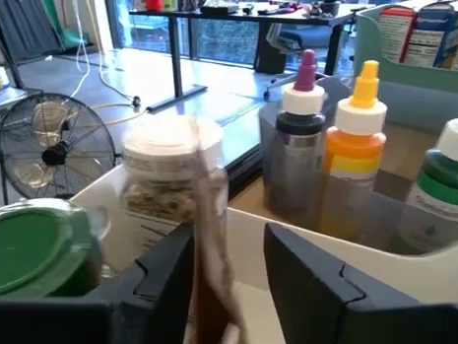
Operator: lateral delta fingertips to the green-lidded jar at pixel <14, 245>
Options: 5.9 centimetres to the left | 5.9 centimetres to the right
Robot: 5.9 centimetres to the left
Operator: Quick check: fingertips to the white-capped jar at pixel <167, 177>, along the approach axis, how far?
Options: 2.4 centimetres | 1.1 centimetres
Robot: 2.4 centimetres
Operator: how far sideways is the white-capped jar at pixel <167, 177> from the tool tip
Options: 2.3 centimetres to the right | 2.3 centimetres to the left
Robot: 2.3 centimetres to the left
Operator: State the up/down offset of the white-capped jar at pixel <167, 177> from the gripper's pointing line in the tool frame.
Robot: 1.3 centimetres up
